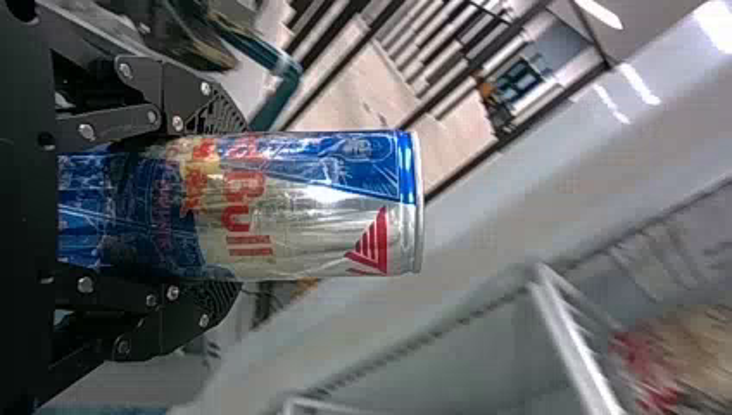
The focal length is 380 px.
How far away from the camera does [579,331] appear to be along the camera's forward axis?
23.1 centimetres

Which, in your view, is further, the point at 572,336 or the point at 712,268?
the point at 712,268

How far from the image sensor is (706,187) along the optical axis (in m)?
0.233

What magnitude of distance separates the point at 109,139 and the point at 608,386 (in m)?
0.271

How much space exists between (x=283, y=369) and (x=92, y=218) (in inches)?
10.49

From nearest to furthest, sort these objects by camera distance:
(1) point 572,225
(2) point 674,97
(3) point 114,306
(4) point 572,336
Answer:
1. (3) point 114,306
2. (2) point 674,97
3. (4) point 572,336
4. (1) point 572,225

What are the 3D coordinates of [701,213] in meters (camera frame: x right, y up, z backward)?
(0.222, -0.005, -0.250)

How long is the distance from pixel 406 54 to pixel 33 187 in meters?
2.391

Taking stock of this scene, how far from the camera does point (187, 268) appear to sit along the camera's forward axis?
0.132m

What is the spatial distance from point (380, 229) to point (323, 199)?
21mm

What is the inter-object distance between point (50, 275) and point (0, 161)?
0.026 m

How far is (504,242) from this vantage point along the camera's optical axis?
0.248 meters

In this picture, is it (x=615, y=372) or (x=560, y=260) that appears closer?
(x=615, y=372)

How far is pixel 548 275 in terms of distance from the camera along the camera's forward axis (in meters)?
0.247

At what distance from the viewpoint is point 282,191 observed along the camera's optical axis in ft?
0.406

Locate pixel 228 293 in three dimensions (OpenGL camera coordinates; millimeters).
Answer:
(-61, -37, -160)

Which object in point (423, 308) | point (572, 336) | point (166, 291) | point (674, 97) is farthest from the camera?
point (423, 308)

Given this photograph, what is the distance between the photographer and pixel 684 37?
19.5cm

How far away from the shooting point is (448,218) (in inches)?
10.04

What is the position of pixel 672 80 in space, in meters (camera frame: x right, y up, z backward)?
(0.151, 0.063, -0.186)

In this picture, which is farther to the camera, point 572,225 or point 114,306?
point 572,225

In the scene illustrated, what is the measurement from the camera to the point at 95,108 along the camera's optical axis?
11.7cm

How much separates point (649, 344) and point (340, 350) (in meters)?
0.227
